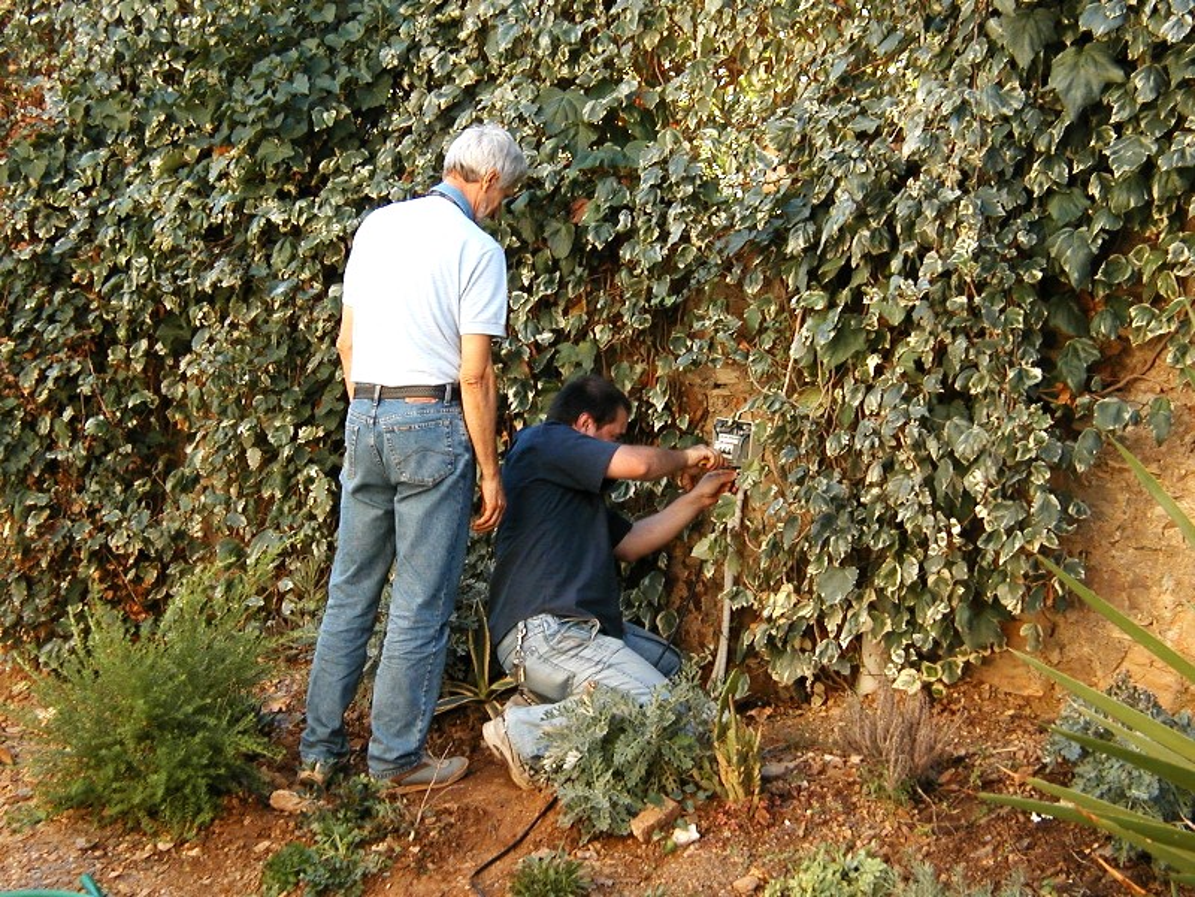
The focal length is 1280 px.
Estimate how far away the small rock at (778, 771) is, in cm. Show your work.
Endpoints: (761, 766), (801, 762)
Real size ≈ 12.9 cm
Size in pixels = √((801 - 761)² + (766 - 762)²) = 40 px
Distance = focal length · real size / size in pixels = 1280 · 12.9 / 40 = 412.8 cm
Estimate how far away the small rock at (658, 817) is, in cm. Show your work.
Endpoints: (633, 836), (675, 801)
Real size ≈ 16.4 cm
Size in pixels = √((675 - 633)² + (836 - 801)²) = 55 px
Distance = focal length · real size / size in pixels = 1280 · 16.4 / 55 = 381.7 cm
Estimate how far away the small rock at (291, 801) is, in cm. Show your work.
Endpoints: (269, 796), (308, 806)
Real size ≈ 13.1 cm
Size in pixels = √((308 - 269)² + (806 - 796)²) = 40 px
Distance = focal length · real size / size in pixels = 1280 · 13.1 / 40 = 419.2 cm
